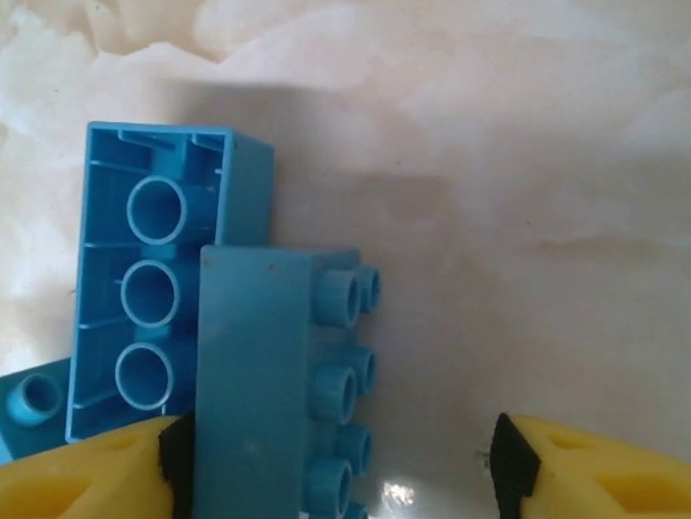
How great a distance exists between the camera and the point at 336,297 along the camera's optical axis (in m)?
0.082

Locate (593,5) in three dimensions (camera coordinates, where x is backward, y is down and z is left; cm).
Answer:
(-9.6, -4.7, -4.6)

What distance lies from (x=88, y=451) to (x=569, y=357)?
0.084 m

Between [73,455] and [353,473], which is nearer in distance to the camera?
[73,455]

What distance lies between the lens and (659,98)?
0.306 feet

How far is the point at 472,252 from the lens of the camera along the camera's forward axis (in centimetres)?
10.4

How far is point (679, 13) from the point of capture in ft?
0.301

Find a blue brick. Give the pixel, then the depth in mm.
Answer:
(255, 400), 83 mm

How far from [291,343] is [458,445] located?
1.85 inches

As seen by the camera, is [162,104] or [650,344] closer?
[650,344]

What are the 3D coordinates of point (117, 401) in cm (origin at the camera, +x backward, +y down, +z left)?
(-11.0, 3.0, 4.8)

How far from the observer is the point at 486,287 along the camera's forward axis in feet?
0.339

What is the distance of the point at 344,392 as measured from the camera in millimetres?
87

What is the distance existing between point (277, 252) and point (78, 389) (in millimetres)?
55

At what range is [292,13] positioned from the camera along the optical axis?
112 mm

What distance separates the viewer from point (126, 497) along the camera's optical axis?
0.067 m

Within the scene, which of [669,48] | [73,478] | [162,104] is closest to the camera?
[73,478]

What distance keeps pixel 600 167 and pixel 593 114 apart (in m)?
0.010
